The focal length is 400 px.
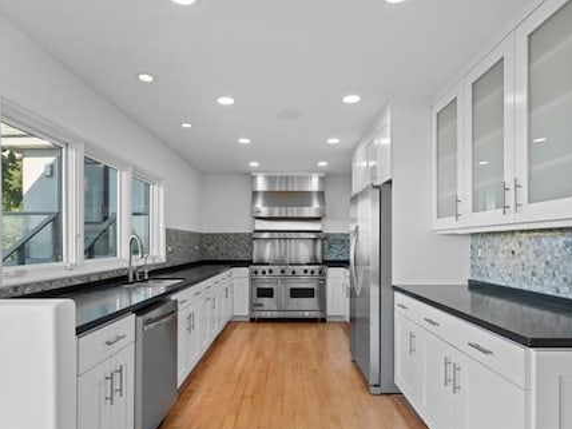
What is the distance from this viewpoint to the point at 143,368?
7.61 feet

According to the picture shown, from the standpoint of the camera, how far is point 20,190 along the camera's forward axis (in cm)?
254

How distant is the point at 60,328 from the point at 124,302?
0.91 metres

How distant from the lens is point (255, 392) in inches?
129

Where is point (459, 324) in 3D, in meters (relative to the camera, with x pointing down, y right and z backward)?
(0.58, 0.91, -2.07)

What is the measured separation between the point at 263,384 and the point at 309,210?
3584 mm

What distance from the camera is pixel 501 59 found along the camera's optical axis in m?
2.32

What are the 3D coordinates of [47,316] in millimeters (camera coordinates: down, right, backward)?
(362, -846, -1406)

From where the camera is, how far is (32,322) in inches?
55.7

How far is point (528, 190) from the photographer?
6.65 feet

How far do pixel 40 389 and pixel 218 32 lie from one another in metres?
1.92

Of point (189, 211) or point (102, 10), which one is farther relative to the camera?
point (189, 211)

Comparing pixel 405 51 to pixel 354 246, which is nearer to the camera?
pixel 405 51

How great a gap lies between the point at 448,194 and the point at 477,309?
1.19 m

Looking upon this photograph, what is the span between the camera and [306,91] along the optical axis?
3.16m

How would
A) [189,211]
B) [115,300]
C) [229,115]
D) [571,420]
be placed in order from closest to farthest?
[571,420] → [115,300] → [229,115] → [189,211]

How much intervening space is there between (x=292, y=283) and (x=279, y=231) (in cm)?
100

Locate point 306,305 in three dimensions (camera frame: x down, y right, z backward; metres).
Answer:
(1.42, 0.32, -6.15)

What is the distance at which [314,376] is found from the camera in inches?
145

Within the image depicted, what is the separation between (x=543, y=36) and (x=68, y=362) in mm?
2541

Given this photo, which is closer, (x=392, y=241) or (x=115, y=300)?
(x=115, y=300)

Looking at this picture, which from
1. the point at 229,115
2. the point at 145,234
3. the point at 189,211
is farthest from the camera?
the point at 189,211

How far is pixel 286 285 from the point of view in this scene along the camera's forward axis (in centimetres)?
616
